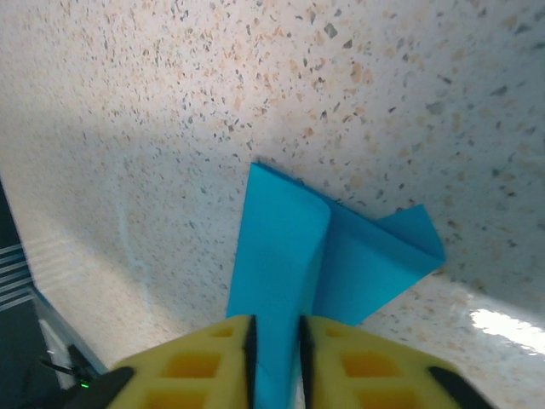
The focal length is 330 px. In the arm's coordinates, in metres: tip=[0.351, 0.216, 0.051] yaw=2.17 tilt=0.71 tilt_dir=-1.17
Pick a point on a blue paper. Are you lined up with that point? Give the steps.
Blue paper: pixel (312, 257)
Spot straight below the gripper: (346, 277)
Error right in the picture ≈ -0.013 m
Error up in the picture ≈ 0.004 m
Picture right, in the arm's axes = (cos(yaw), sin(yaw)) = (cos(2.17), sin(2.17)) = (-0.564, 0.826)
Picture up, in the arm's axes = (-sin(yaw), cos(yaw)) = (-0.826, -0.564)
Move = error right × picture right + error up × picture up = -0.013 × (-0.564, 0.826) + 0.004 × (-0.826, -0.564) = (0.004, -0.013) m
New position = tip + move = (0.351, 0.216) + (0.004, -0.013) = (0.355, 0.203) m
Length of the move = √(0.004² + (-0.013)²) = 0.014 m
Lined up (within 0.02 m)? 0.014 < 0.02, so yes
